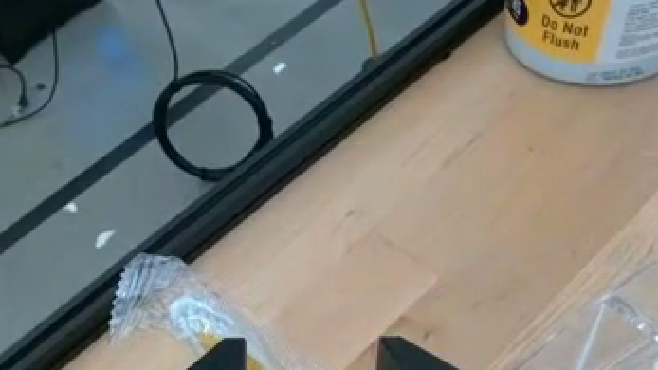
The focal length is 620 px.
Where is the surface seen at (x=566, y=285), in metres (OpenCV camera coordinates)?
(0.113, 0.049, 0.309)

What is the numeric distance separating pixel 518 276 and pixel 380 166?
106 mm

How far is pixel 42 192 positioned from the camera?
165.8cm

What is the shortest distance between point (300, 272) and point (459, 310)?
0.280 ft

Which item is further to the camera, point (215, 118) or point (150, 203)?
point (215, 118)

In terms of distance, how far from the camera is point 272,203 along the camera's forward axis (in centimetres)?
37.0

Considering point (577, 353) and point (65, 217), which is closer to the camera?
point (577, 353)

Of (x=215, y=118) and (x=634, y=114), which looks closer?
(x=634, y=114)

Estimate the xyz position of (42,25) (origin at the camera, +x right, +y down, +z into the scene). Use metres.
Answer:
(-1.025, -0.571, 2.148)

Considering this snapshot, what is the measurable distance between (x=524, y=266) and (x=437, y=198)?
0.204ft

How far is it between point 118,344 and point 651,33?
0.34 metres

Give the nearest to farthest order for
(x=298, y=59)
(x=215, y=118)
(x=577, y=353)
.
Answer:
1. (x=577, y=353)
2. (x=215, y=118)
3. (x=298, y=59)

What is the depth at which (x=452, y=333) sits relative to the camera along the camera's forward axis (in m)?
0.30

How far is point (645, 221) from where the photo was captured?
1.072 feet

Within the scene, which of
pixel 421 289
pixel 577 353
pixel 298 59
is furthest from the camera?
pixel 298 59

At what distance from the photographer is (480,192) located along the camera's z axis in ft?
1.16

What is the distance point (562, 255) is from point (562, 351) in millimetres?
54

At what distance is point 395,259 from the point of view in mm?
332

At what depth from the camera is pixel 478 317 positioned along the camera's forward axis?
303 mm

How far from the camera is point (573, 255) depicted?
32.0cm

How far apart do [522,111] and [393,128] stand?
7.6 centimetres

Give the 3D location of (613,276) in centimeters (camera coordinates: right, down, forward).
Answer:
(13.5, 4.4, 30.8)

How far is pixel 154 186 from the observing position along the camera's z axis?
62.85 inches
